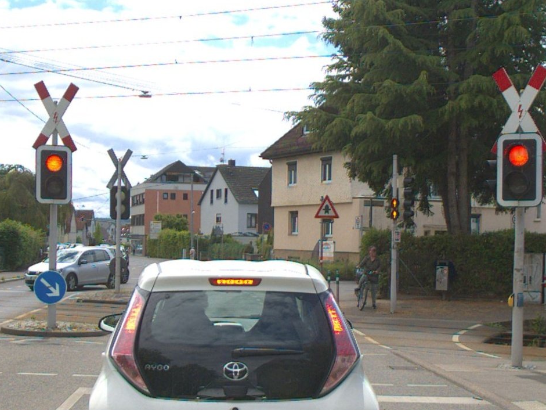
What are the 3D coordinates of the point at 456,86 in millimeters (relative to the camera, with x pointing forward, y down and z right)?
(25402, -3000, 4891)

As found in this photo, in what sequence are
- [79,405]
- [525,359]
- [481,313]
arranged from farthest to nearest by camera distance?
[481,313]
[525,359]
[79,405]

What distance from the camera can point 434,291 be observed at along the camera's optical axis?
28369 mm

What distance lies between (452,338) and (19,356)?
962 cm

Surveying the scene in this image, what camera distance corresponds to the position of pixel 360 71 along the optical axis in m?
28.3

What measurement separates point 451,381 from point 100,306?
1550 centimetres

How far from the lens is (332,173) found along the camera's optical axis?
5254 cm

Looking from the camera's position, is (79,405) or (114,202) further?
(114,202)

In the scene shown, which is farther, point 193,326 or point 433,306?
point 433,306

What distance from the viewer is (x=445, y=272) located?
2779cm

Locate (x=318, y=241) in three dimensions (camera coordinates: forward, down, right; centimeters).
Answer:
(5381, 197, 263)

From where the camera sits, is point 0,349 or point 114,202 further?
point 114,202

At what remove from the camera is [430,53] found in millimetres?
27180

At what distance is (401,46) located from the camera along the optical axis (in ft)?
82.3

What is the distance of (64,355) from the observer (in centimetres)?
1359

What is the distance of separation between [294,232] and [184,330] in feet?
170

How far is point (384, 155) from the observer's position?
28.8 metres

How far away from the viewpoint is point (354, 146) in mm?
28298

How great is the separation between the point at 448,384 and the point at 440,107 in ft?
58.5

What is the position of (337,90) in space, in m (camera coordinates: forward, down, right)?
(27.44, -3.17, 1.88)

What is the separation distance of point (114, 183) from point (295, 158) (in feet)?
90.1

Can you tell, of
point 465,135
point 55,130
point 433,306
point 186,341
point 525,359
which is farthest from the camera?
point 465,135

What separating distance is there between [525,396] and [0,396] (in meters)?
5.76
